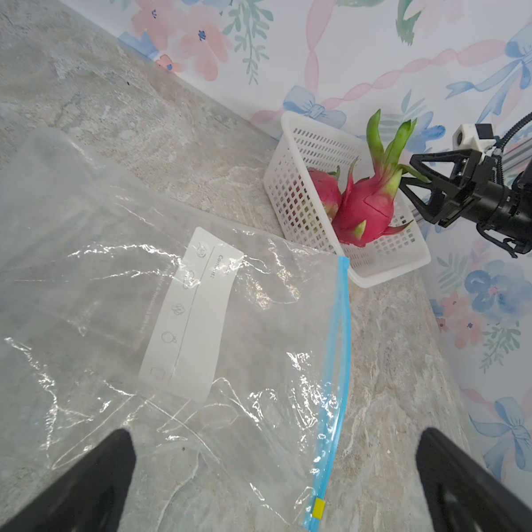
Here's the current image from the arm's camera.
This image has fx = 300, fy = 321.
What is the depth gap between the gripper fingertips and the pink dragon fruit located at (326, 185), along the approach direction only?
I'd say 39.8 centimeters.
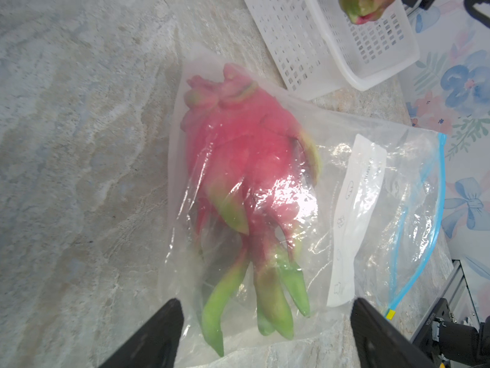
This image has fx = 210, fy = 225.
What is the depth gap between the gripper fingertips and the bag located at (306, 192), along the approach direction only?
I'd say 7.4 centimeters.
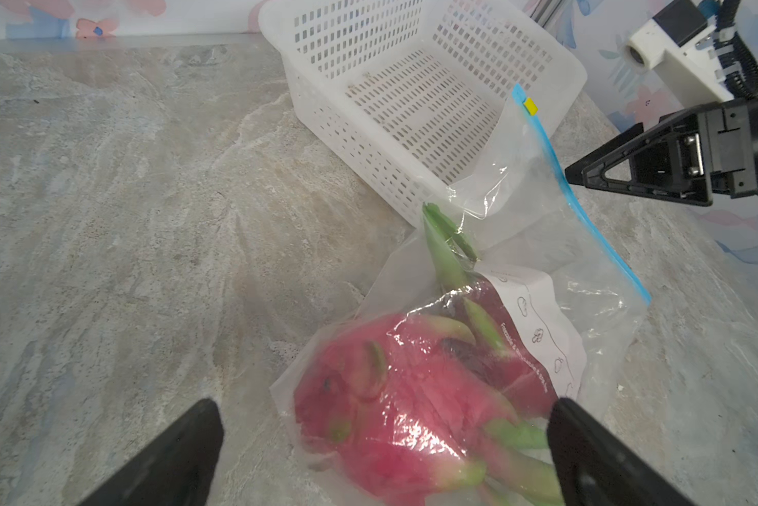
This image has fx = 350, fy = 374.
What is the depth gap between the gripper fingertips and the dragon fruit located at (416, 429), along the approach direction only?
I'd say 4.9 centimeters.
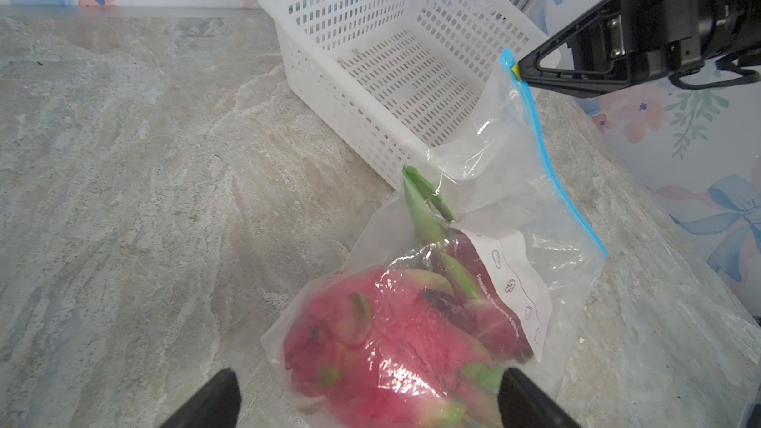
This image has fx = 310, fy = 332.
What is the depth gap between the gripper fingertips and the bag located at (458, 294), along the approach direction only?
I'd say 9.2 centimeters.
